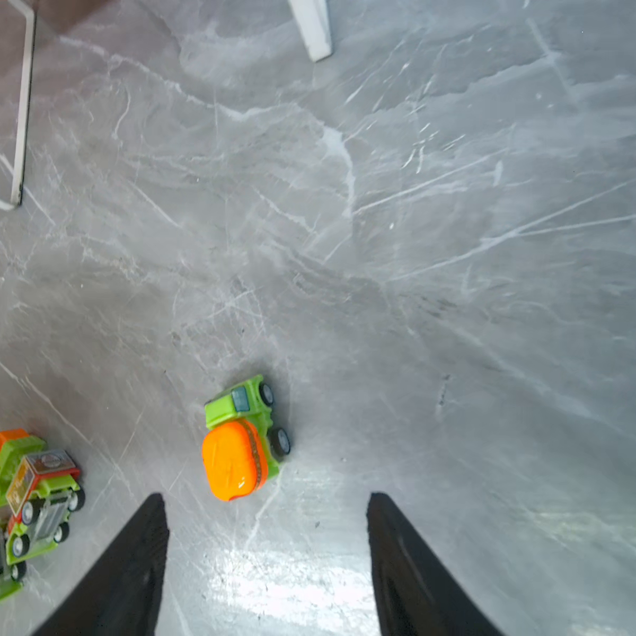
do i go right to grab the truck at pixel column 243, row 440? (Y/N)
N
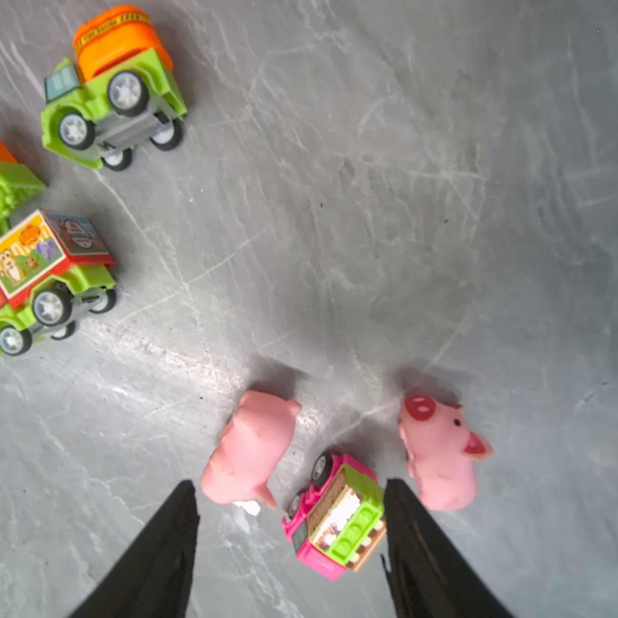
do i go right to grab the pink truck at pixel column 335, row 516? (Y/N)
Y
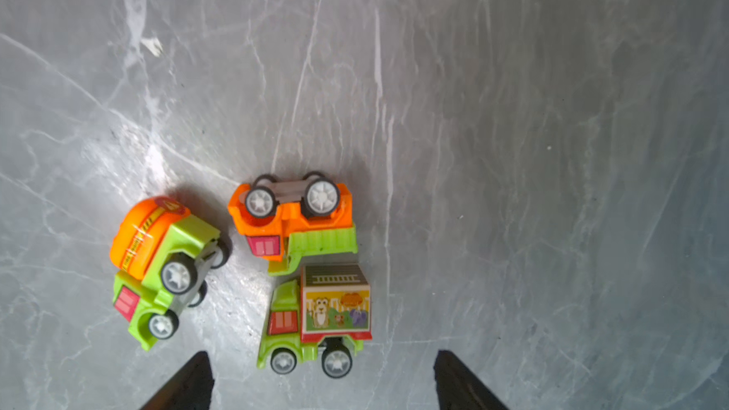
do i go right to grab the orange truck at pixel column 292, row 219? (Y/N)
N
